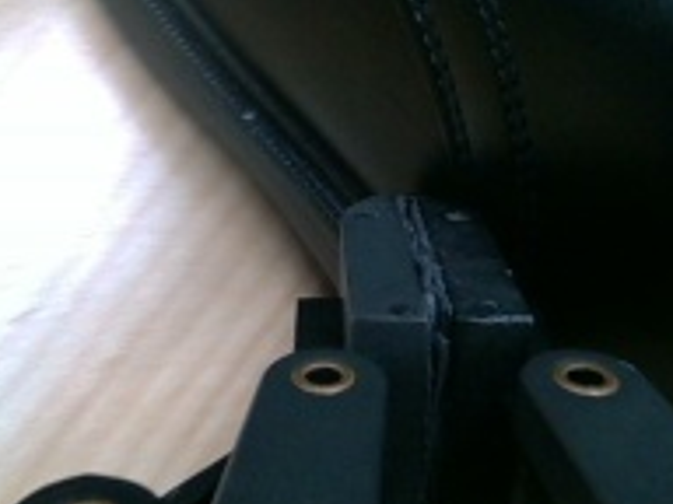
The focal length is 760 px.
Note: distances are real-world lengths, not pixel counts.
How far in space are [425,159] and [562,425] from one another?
0.05 metres

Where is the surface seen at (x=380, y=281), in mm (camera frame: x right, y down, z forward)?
(5, 3, 88)

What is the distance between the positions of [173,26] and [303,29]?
34mm

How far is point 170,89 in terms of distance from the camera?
14.0cm

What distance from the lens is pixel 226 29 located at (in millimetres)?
127

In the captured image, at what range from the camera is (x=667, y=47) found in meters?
0.08

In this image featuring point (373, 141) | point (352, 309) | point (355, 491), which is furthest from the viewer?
point (373, 141)

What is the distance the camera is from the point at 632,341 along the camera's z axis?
95mm

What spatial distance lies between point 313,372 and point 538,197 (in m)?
0.04

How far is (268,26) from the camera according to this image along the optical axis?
0.12m

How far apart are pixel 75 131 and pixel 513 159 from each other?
0.256ft

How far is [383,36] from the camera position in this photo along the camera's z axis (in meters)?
0.10

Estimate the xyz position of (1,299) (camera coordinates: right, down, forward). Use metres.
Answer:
(-0.053, 0.007, 0.120)

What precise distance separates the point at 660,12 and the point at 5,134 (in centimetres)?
10.2

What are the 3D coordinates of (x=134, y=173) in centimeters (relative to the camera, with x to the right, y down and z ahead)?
(-3.6, -1.4, 13.5)

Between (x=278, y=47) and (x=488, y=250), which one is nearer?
(x=488, y=250)

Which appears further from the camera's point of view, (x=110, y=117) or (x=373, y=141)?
(x=110, y=117)

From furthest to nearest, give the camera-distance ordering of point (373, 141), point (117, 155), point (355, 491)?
point (117, 155), point (373, 141), point (355, 491)

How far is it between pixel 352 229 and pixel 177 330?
1.77 inches

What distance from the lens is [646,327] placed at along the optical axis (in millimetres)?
93

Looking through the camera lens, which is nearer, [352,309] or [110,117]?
[352,309]

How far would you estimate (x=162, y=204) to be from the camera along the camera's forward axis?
0.14m

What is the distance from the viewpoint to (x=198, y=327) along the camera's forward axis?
0.430 ft
